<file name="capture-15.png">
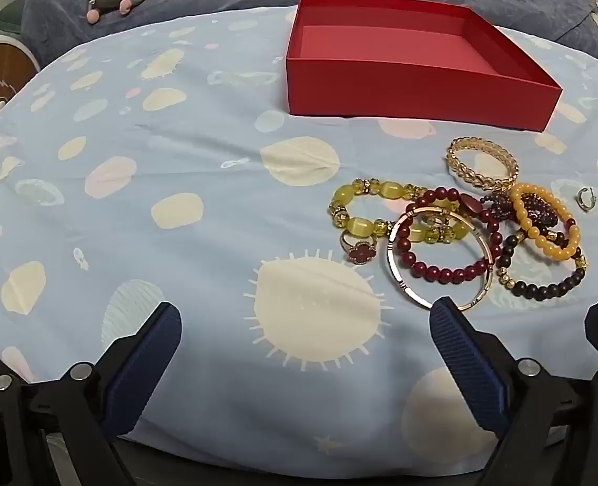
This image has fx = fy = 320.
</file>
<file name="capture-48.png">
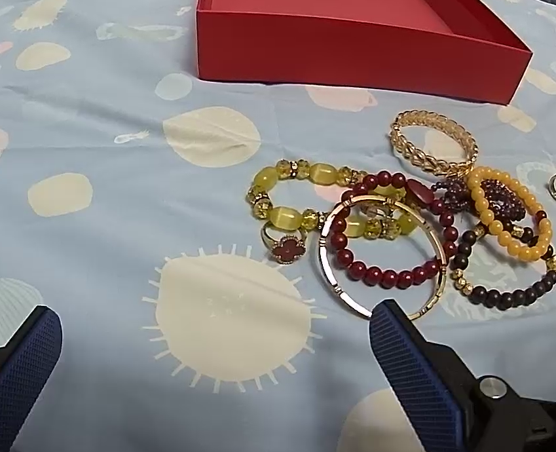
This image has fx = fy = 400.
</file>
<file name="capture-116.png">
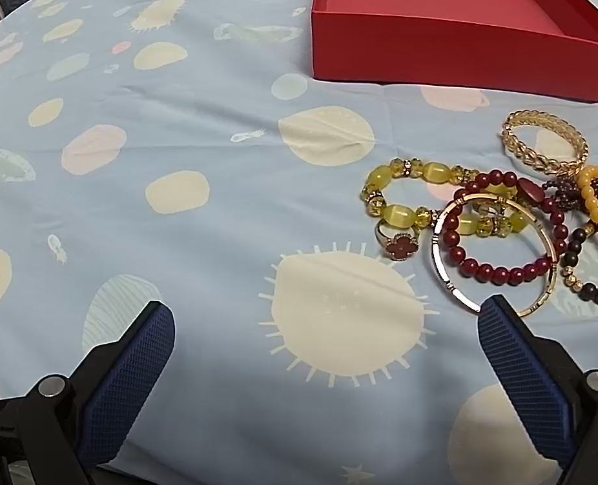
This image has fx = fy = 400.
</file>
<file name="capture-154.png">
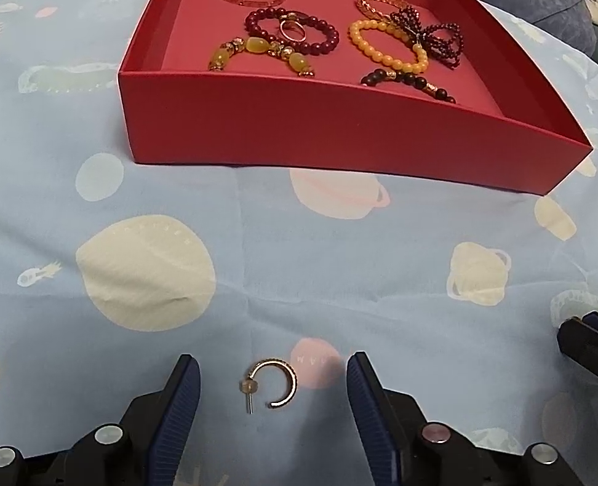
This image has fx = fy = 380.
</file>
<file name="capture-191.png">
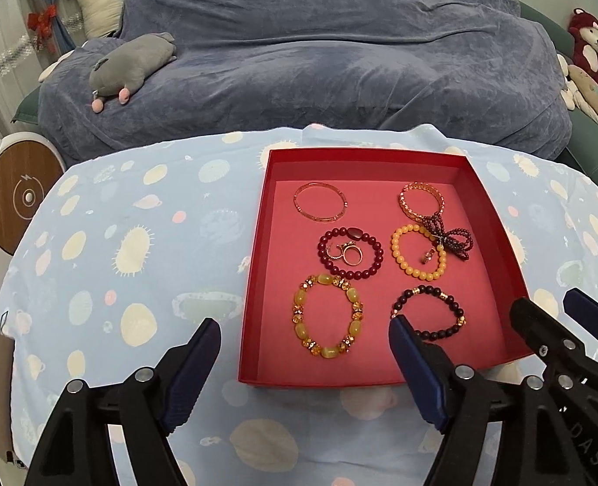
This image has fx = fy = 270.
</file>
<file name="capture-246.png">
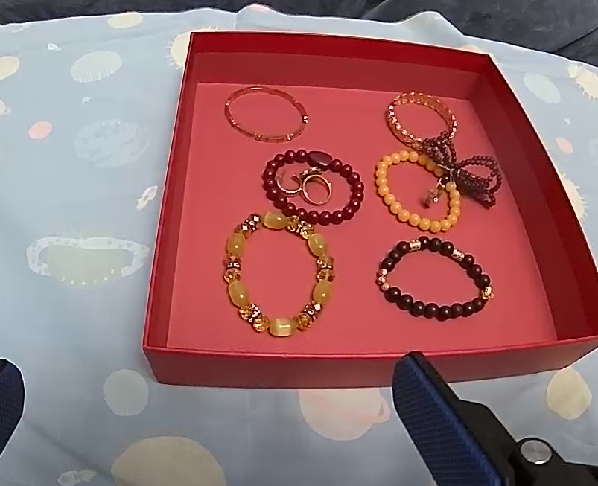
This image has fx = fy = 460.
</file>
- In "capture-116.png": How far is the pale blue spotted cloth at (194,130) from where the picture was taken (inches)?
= 8.9
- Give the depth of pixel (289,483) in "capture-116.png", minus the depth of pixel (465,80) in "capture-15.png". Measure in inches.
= -3.0
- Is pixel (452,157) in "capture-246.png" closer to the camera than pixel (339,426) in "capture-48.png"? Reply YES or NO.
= NO
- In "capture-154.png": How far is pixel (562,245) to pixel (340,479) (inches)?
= 7.2
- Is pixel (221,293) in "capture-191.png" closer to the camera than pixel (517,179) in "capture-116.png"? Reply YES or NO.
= NO
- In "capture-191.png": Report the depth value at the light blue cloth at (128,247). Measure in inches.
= 11.1
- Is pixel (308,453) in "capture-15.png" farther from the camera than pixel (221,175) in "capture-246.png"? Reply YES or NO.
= NO
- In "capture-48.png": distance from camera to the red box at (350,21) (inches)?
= 8.5
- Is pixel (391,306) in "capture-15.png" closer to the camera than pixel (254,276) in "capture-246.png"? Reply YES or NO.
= YES
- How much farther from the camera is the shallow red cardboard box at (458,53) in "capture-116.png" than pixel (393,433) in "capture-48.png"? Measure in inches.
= 3.1
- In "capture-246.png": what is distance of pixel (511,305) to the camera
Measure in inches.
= 10.3
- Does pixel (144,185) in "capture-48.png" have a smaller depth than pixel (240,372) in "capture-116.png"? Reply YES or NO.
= NO
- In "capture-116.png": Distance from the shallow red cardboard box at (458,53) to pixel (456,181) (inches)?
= 3.6
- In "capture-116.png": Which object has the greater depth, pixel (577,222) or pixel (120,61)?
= pixel (120,61)
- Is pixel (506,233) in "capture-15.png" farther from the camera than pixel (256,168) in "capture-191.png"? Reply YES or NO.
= NO
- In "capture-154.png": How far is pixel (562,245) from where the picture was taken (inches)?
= 7.5
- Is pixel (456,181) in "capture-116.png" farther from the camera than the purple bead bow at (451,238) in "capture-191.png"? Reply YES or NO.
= NO
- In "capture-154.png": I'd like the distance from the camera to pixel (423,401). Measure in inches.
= 5.1
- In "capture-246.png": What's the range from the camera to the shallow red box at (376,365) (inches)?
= 7.5
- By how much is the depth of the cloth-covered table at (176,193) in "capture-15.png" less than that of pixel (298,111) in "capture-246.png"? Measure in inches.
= 5.1
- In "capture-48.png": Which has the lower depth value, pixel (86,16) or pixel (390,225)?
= pixel (390,225)
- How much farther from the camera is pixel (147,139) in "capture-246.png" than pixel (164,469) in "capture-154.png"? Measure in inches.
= 8.9
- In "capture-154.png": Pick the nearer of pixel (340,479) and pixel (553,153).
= pixel (340,479)
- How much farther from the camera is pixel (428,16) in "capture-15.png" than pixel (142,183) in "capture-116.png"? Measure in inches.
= 5.3
